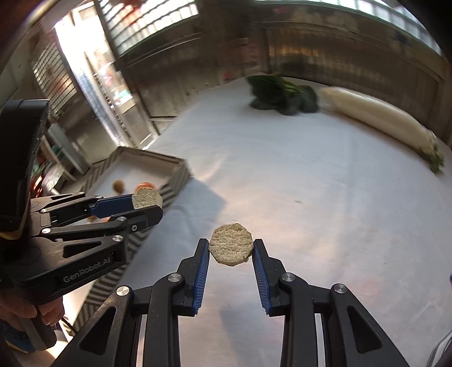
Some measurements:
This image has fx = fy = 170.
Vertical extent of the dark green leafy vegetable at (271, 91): 6.4 centimeters.
